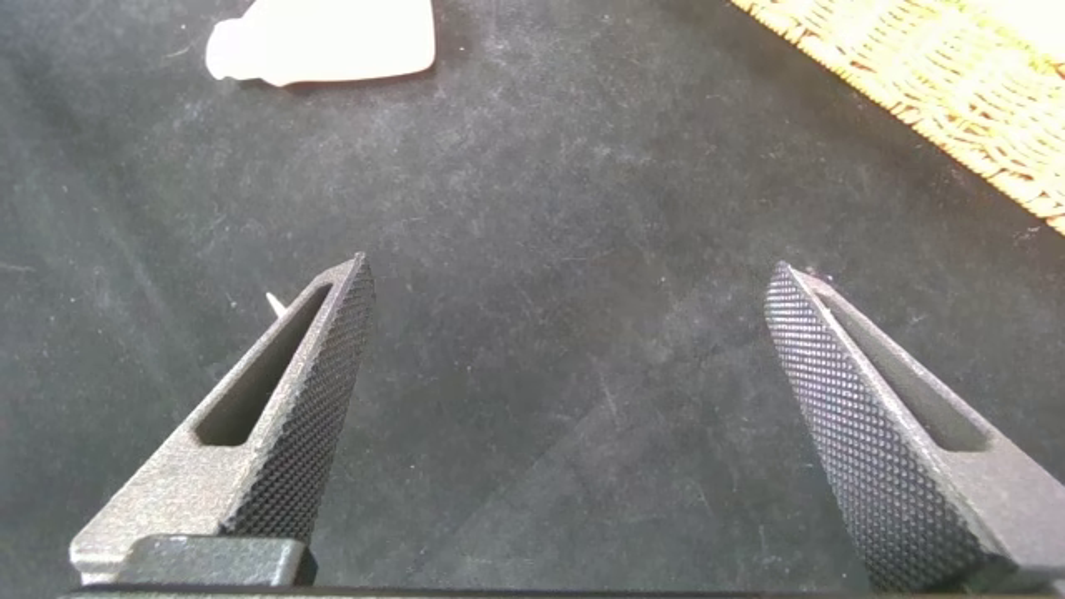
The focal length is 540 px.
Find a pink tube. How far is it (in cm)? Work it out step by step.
Position in the image: (325, 39)
Opposite edges: (207, 43), (435, 43)
Apparent span = 435 - 207 = 228 px
True span ~ 12.1 cm
Distance from the camera = focal length * true span / apparent span = 540 * 12.1 / 228 = 28.7 cm
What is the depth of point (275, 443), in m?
0.080
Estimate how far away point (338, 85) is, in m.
0.290
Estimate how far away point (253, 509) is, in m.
0.074
